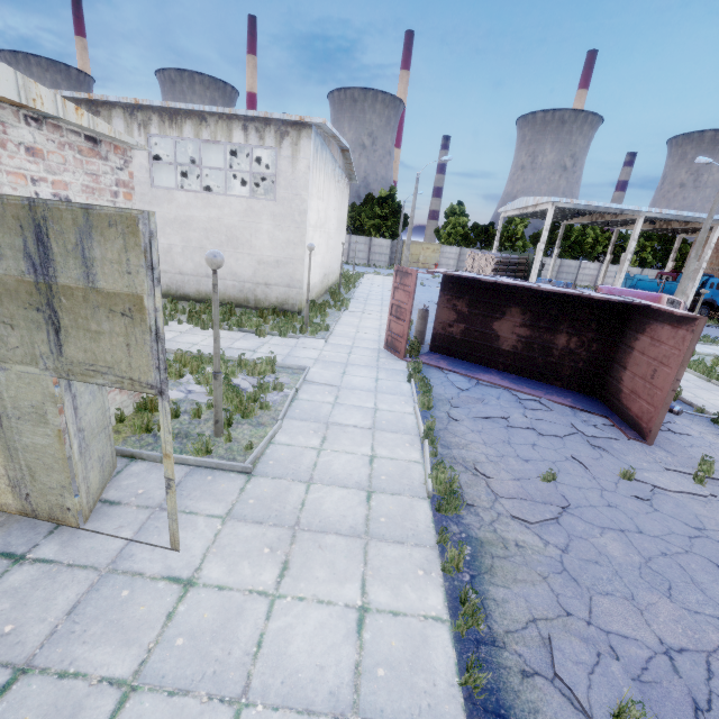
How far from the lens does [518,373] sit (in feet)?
39.1

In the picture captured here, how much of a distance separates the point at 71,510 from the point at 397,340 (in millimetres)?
9769

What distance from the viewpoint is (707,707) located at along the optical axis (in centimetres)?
352

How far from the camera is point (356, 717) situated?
124 inches

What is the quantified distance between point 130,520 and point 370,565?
10.7 feet

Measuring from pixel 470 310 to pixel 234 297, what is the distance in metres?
11.0

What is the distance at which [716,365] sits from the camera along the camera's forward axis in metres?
16.5

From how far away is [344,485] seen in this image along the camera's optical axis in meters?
6.01

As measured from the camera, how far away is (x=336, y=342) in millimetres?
13766

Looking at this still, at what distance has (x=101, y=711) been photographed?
3004 mm

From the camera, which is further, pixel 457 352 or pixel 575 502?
pixel 457 352

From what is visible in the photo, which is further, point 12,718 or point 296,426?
point 296,426

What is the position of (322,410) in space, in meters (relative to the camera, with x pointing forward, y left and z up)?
(8.43, 0.86, -1.20)

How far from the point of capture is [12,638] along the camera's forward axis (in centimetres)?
343

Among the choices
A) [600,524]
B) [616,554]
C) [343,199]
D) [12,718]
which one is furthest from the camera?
[343,199]

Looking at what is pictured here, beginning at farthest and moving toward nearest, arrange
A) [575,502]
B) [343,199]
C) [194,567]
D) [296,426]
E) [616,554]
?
[343,199]
[296,426]
[575,502]
[616,554]
[194,567]

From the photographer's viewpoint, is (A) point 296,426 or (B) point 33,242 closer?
(B) point 33,242

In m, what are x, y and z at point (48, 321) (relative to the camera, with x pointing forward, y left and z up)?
(3.62, 3.13, 0.38)

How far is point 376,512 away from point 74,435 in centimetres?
411

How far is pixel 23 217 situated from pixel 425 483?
6211 mm

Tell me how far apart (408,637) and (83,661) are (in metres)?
3.11

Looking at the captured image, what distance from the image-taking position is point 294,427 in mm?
7586

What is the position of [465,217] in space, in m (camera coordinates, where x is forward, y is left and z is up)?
(61.38, -18.12, 24.26)
